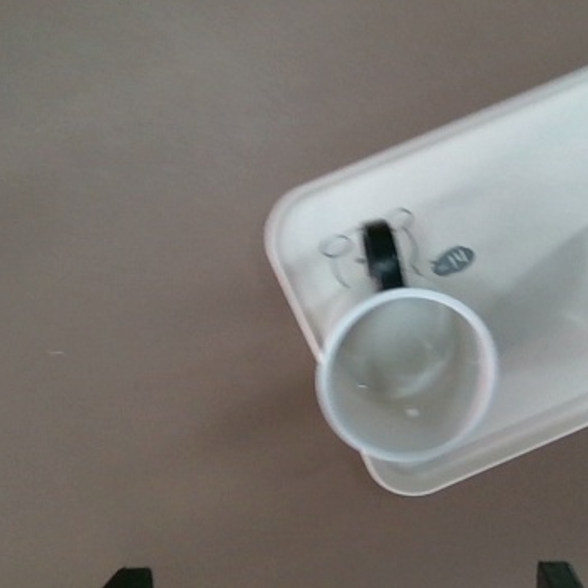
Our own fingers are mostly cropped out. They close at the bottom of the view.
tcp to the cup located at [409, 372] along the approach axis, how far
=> 0.267 m
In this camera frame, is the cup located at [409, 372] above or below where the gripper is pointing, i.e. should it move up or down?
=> Up
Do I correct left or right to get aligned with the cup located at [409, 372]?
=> Right
